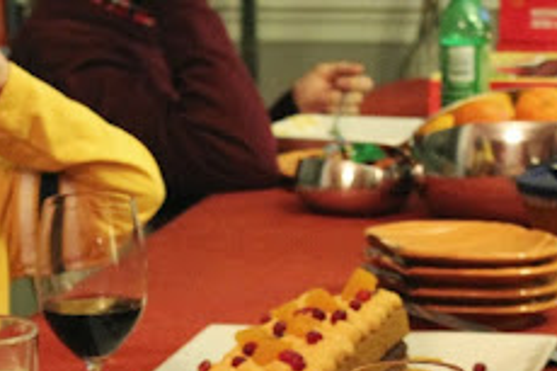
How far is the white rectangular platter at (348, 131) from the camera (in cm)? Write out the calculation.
Edges: (271, 129), (417, 131)
Actual size ≈ 17.5 cm
Apparent size = √((417 - 271)² + (131 - 129)²) = 146 px
Focal length ≈ 3600 px
Depth = focal length × actual size / apparent size = 3600 × 17.5 / 146 = 431.5 cm
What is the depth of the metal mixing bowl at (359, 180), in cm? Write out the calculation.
Edges: (293, 181), (410, 189)
Actual size ≈ 11.7 cm
Apparent size = √((410 - 293)² + (189 - 181)²) = 117 px
Depth = focal length × actual size / apparent size = 3600 × 11.7 / 117 = 360.0 cm
